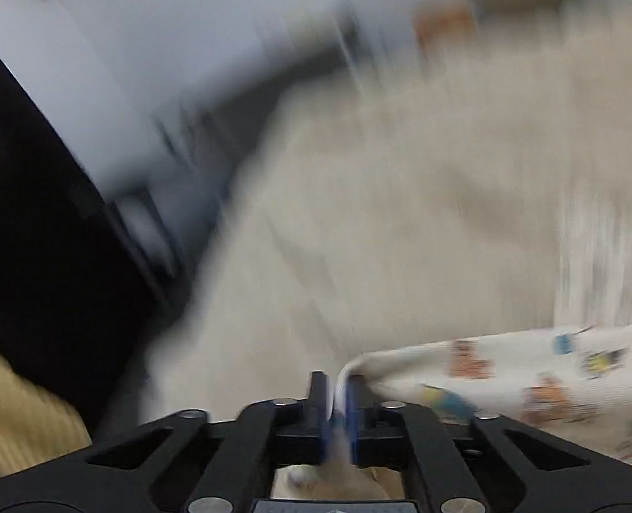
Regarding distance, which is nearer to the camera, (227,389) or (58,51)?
(227,389)

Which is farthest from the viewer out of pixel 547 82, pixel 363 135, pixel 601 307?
pixel 363 135

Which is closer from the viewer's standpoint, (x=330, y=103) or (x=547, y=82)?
(x=547, y=82)

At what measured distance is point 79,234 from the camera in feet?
5.214

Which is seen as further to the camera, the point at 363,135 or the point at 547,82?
the point at 363,135

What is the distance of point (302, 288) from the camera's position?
0.526m

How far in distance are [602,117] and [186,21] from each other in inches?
82.77

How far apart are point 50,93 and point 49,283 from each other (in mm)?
1035

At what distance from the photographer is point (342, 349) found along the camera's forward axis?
1.413ft

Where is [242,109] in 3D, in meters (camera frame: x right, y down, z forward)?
(-0.372, -0.742, 2.060)

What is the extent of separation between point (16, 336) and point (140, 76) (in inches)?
63.70

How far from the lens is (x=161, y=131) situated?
2197mm

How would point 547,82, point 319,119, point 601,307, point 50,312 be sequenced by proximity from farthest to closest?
point 50,312, point 319,119, point 547,82, point 601,307

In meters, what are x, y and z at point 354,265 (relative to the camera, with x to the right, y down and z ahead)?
(0.046, 0.011, 0.511)

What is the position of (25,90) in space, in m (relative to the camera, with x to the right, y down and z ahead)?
(-1.444, -0.847, 1.654)

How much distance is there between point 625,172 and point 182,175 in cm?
199.6

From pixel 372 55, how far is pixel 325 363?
179.1 centimetres

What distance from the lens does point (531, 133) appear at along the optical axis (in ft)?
1.746

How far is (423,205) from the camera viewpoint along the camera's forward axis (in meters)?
0.547

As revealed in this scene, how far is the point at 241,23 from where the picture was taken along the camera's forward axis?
1906 mm

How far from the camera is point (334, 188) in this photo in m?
0.718

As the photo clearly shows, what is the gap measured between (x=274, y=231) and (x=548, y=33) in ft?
2.563

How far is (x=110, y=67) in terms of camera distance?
2084 mm
